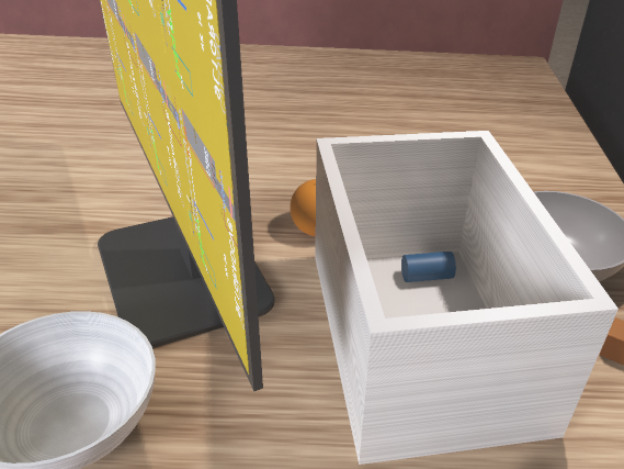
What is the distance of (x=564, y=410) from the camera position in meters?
0.554

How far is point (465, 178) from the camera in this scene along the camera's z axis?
0.737m

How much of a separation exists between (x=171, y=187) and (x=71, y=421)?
0.799 ft

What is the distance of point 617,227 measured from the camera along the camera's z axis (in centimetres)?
77.6

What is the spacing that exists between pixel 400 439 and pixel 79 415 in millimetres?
304

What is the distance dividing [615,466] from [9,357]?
1.895 feet

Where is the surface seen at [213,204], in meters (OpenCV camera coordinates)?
(-0.072, -0.022, 0.468)

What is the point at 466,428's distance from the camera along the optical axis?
55.0cm

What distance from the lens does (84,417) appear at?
599 millimetres

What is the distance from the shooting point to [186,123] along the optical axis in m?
0.486

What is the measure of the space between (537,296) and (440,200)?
0.202m

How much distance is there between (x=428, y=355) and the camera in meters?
0.482

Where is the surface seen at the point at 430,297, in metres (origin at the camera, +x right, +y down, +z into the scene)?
(0.141, 0.074, 0.736)

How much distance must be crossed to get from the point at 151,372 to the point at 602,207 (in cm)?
59.0

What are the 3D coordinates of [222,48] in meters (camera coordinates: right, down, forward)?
(-0.048, -0.099, 0.343)

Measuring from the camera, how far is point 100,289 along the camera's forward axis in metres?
0.750

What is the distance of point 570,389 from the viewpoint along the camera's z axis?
53.6 cm
